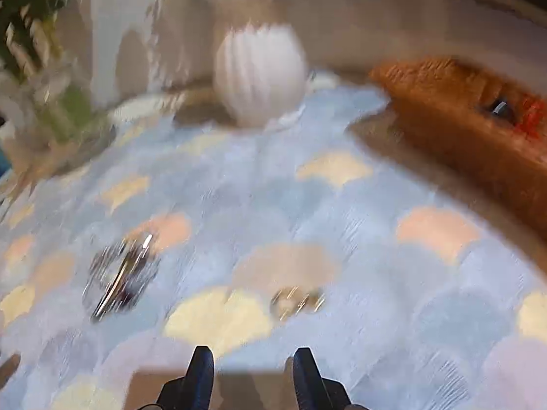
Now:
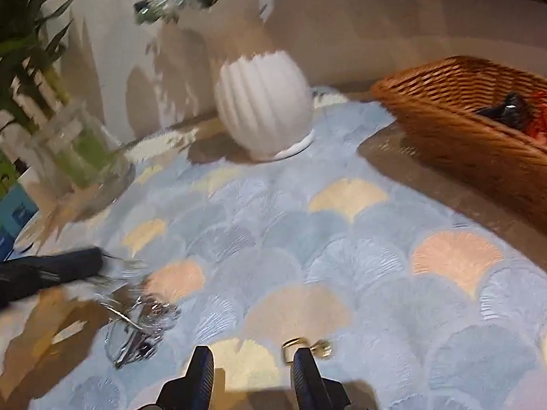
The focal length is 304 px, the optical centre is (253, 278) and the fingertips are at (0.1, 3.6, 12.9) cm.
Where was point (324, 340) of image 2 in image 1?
[313, 295]
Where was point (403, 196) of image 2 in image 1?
[388, 174]
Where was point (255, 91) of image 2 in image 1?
[256, 61]
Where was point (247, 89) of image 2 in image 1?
[249, 58]
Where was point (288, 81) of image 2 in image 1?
[290, 56]
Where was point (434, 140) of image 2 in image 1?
[423, 129]
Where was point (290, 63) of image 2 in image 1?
[294, 39]
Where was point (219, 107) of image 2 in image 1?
[216, 74]
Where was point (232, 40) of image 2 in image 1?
[241, 10]
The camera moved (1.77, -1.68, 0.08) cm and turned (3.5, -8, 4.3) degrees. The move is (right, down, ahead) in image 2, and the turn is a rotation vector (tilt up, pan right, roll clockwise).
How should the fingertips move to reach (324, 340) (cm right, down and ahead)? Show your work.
Same point in image 1: (313, 295)
Lens distortion: small
Corrected for the turn = (313, 295) rotated by (-3.5, 8, -4.3) degrees = (361, 308)
Disparity in x = 361 − 324 = 37 px
Pixels from centre = 361 − 253 = 108 px
Depth = (focal length × move right − pixels from centre × move ahead) / disparity = (304 × 1.77 − 108 × 0.08) / 37 = (538.08 − 8.64) / 37 = 529.44 / 37 = 14.3 cm
Right of the camera ≈ 3.5 cm
Down from the camera ≈ 3.0 cm
Offset = (right, down, depth) − fingertips = (3.5, 3.0, 14.3) − (0.1, 3.6, 12.9) = (3.4, -0.6, 1.4) cm
Would the fingertips close on that exact spot? maybe
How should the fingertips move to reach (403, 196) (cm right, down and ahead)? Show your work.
Same point in image 1: (388, 174)
Lens distortion: large, but it has little effect on this depth
Corrected for the turn = (388, 174) rotated by (-3.5, 8, -4.3) degrees = (431, 176)
Disparity in x = 431 − 403 = 28 px
Pixels from centre = 431 − 253 = 178 px
Depth = (focal length × move right − pixels from centre × move ahead) / disparity = (304 × 1.77 − 178 × 0.08) / 28 = (538.08 − 14.24) / 28 = 523.84 / 28 = 18.7 cm
Right of the camera ≈ 10.4 cm
Down from the camera ≈ -5.7 cm
Offset = (right, down, depth) − fingertips = (10.4, -5.7, 18.7) − (0.1, 3.6, 12.9) = (10.3, -9.3, 5.8) cm
Would the fingertips close on that exact spot? no
